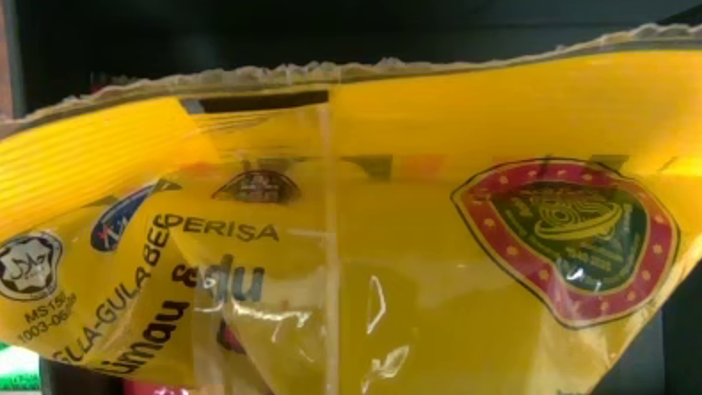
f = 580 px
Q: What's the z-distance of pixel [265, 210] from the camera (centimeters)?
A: 7.0 centimeters
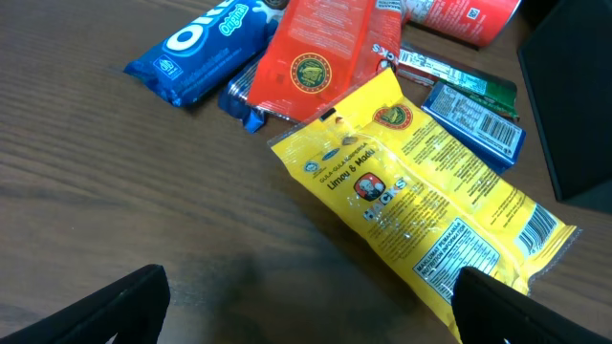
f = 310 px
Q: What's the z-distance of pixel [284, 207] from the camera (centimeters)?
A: 19.9 centimeters
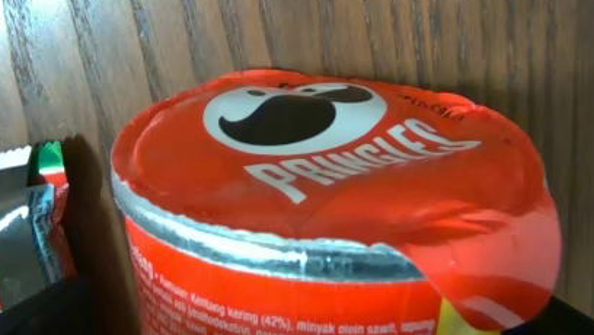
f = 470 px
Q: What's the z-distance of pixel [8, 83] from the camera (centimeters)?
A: 11.2 centimeters
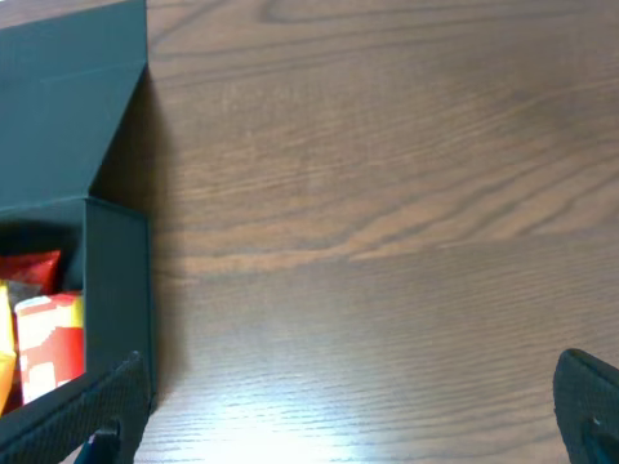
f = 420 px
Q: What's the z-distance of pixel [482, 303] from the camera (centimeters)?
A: 33.0 centimeters
